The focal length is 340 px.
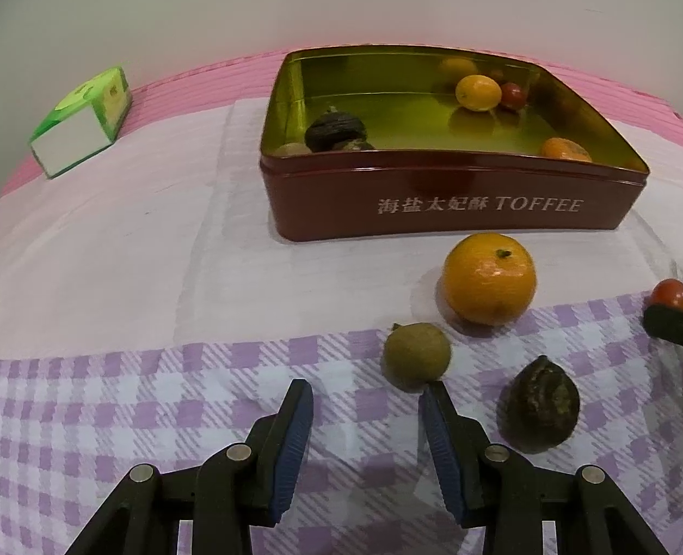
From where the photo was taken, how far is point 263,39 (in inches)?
13.95

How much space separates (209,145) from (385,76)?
0.525ft

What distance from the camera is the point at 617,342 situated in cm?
12.8

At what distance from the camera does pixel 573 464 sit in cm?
9.9

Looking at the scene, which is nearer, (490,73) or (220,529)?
(220,529)

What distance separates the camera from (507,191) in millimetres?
149

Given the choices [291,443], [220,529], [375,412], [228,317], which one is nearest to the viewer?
[220,529]

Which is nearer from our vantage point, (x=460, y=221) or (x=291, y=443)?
(x=291, y=443)

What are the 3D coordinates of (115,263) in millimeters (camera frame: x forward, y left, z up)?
(175, 142, 11)

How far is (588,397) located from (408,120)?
0.227 metres

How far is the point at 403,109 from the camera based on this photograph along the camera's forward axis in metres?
0.255

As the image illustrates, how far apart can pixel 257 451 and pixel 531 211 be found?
0.172m

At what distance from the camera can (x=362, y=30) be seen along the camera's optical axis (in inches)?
14.02

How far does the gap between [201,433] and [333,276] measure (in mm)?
93

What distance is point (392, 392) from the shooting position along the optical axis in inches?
4.95

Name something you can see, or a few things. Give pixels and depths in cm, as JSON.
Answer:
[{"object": "toffee tin", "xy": [450, 205], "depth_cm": 15.7}, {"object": "tablecloth", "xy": [91, 271], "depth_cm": 17.3}]

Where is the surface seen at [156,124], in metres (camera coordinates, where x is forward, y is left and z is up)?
(0.279, 0.190, 0.157)

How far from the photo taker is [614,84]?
1.182 ft
